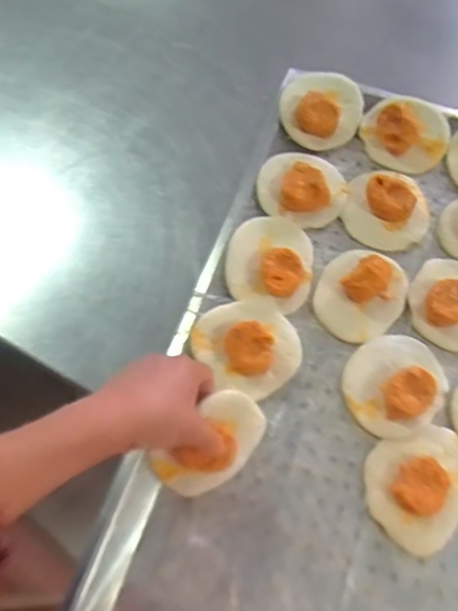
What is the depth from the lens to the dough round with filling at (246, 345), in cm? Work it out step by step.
Edge pixels: (190, 350), (302, 350)
Actual span across the view ≈ 9.3 cm
Apparent span = 302 - 190 = 112 px
Focal length ≈ 590 px
Depth = focal length × actual span / apparent span = 590 × 9.3 / 112 = 49.0 cm
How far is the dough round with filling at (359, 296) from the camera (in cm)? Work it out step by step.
Edge pixels: (312, 296), (405, 296)
Actual span across the view ≈ 8.1 cm
Apparent span = 405 - 312 = 93 px
Depth = focal length × actual span / apparent span = 590 × 8.1 / 93 = 51.4 cm
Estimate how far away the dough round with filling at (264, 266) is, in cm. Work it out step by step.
Edge pixels: (282, 217), (282, 314)
Actual span across the view ≈ 8.8 cm
Apparent span = 314 - 217 = 97 px
Depth = focal length × actual span / apparent span = 590 × 8.8 / 97 = 53.5 cm
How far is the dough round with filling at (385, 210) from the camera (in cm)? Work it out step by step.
Edge pixels: (339, 215), (430, 215)
Actual span across the view ≈ 8.6 cm
Apparent span = 430 - 339 = 91 px
Depth = focal length × actual span / apparent span = 590 × 8.6 / 91 = 55.8 cm
